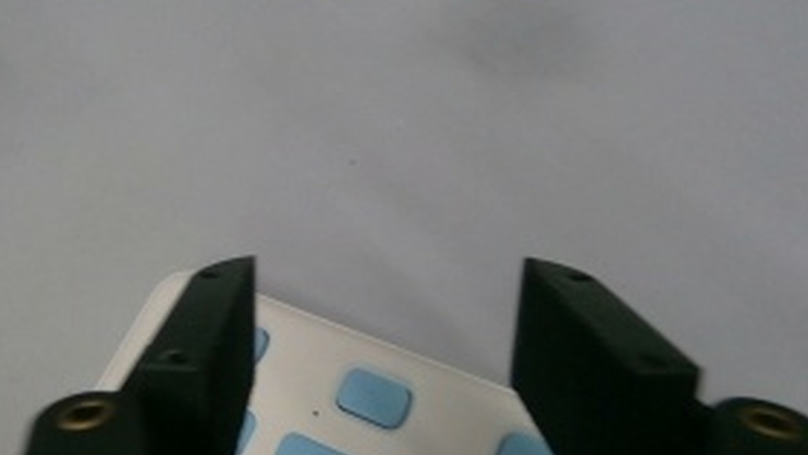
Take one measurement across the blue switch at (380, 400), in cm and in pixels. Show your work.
True size ≈ 1.8 cm
Opposite edges: (342, 385), (406, 411)
Size in pixels = sqrt((406 - 342)^2 + (411 - 385)^2) = 69 px
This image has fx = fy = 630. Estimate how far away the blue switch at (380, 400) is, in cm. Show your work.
Depth = focal length * true size / size in pixels = 630 * 1.8 / 69 = 16.4 cm
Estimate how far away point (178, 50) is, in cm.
28.1
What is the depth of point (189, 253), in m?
0.228
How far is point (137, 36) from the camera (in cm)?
29.1
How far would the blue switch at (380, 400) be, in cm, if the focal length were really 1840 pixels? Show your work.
Depth = focal length * true size / size in pixels = 1840 * 1.8 / 69 = 48.0 cm
